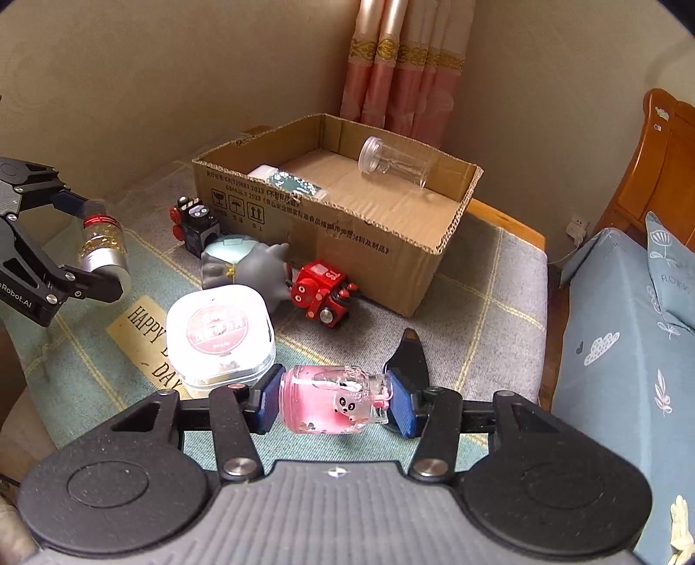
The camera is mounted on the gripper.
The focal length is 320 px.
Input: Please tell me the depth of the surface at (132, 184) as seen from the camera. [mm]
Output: 387 mm
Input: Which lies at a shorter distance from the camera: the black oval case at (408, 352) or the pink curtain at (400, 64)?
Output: The black oval case
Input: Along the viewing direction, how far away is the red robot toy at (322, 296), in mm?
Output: 235 mm
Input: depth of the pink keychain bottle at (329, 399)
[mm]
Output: 123 mm
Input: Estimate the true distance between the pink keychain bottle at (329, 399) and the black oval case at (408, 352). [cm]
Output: 13.6 cm
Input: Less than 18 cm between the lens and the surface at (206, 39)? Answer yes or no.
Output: No
